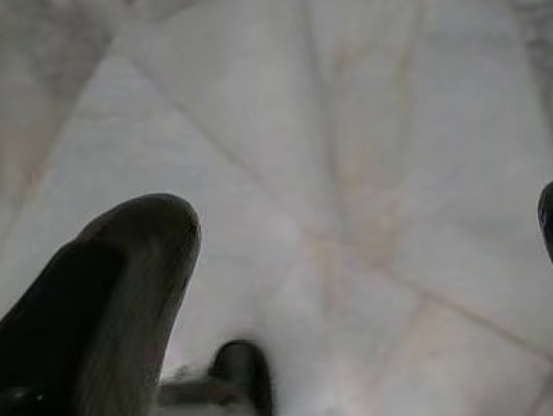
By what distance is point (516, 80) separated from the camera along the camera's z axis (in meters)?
0.62

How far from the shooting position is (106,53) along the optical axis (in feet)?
2.20

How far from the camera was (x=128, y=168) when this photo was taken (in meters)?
0.66

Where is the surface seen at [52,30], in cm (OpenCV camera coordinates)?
(-26.9, -21.3, 68.0)

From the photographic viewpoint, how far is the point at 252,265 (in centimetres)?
63.3

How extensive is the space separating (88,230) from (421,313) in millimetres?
575

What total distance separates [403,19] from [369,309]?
1.100ft

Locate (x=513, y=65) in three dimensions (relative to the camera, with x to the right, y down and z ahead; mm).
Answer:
(272, -163, 626)

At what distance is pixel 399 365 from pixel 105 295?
597mm

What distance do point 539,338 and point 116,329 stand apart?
64.1 cm

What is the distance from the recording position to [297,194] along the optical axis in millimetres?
635

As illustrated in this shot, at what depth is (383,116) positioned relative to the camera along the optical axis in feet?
2.08

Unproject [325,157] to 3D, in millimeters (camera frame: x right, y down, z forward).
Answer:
(57, -58, 636)

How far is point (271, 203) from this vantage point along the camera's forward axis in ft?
2.09

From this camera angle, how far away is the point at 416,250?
24.42 inches

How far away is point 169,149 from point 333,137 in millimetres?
191

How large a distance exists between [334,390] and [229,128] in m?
0.32

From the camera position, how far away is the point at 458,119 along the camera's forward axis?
2.056ft
